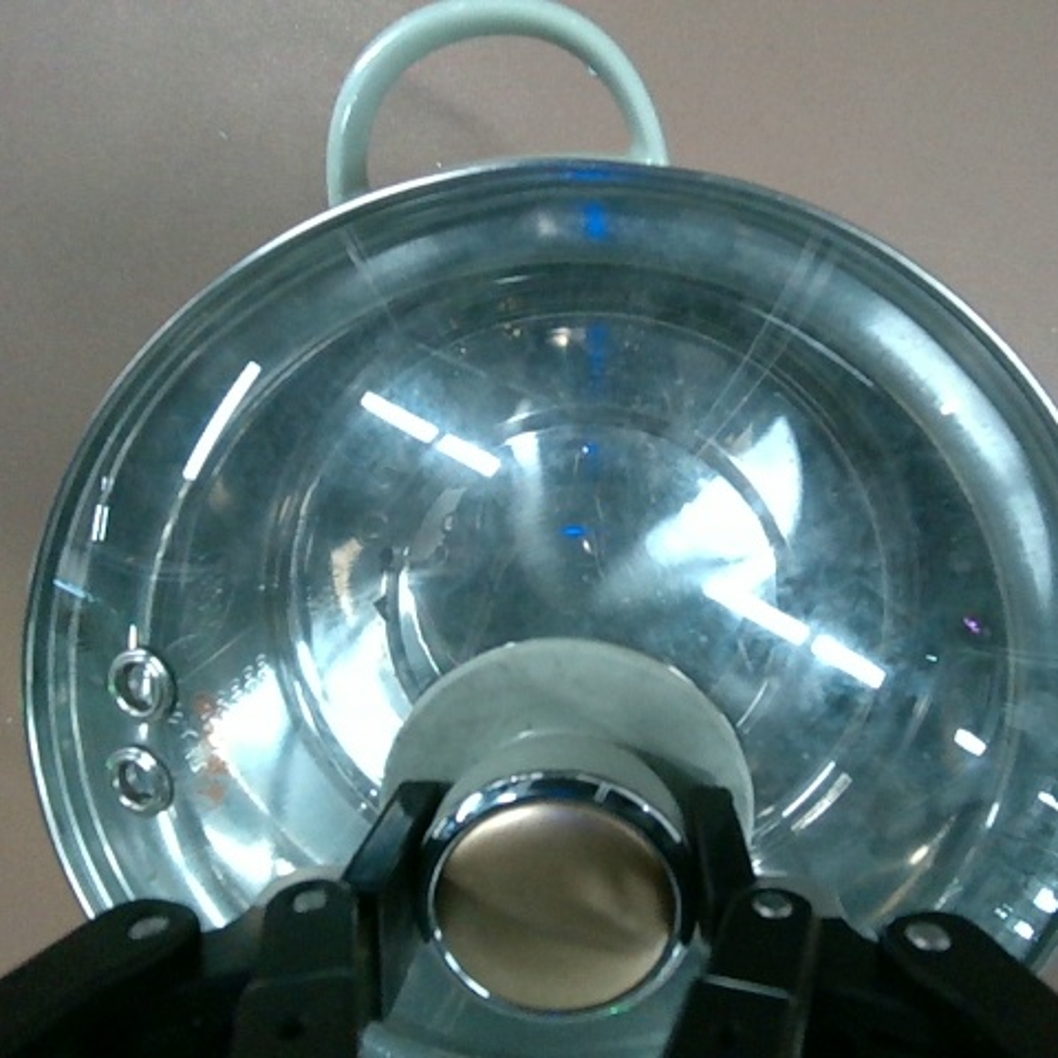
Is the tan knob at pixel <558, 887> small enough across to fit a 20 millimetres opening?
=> No
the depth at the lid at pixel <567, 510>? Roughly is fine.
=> 221 millimetres
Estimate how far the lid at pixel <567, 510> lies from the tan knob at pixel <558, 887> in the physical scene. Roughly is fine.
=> 108 millimetres
